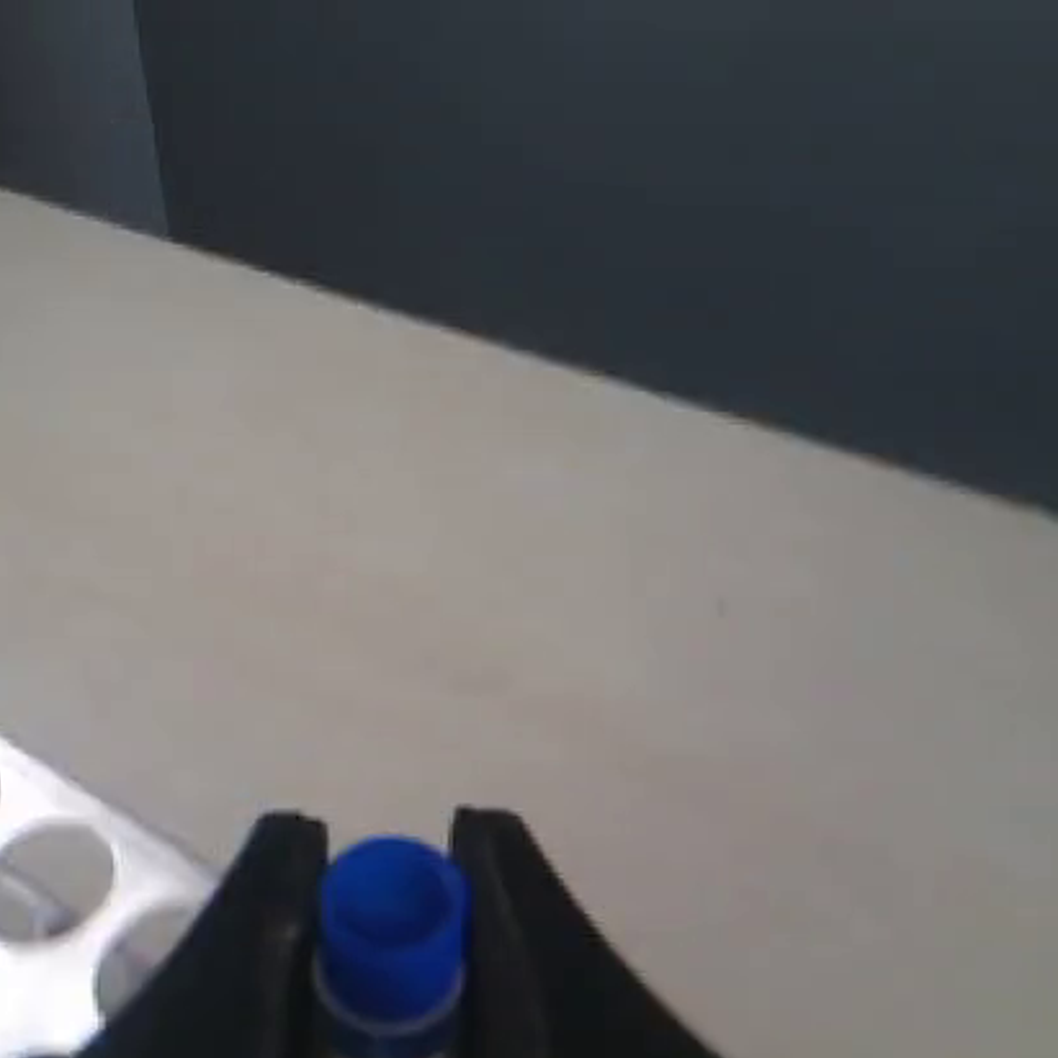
width of the blue cap at (389, 899) in scene (centimetres)	1.1
depth at the blue cap at (389, 899) (centimetres)	9.8
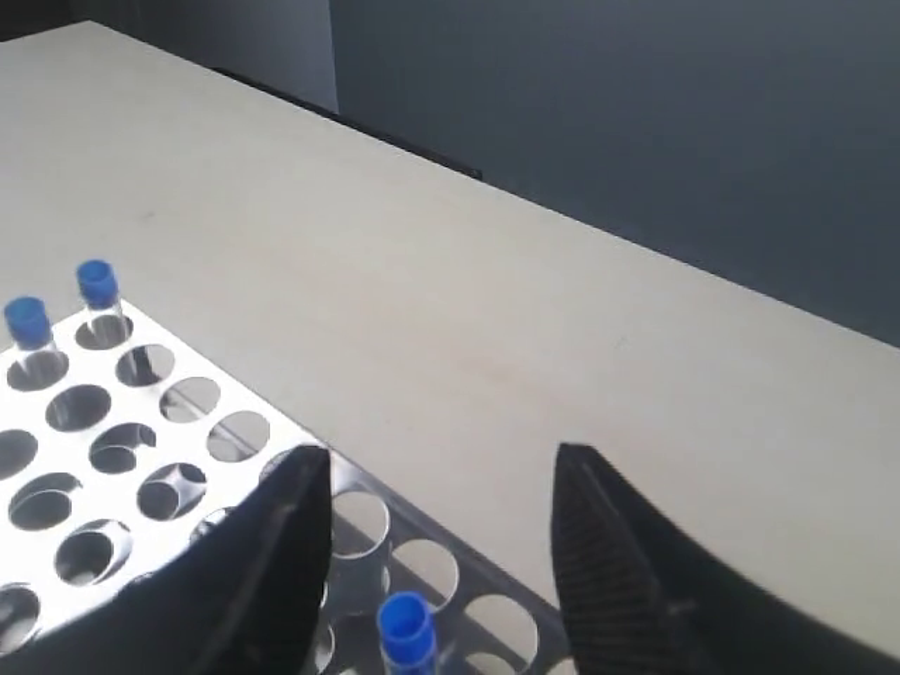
depth at the blue-capped tube at (404, 619) (centimetres)	16.7
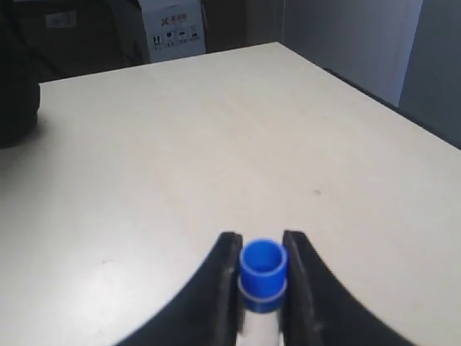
depth at the blue-capped tube at (262, 283) (centimetres)	9.5
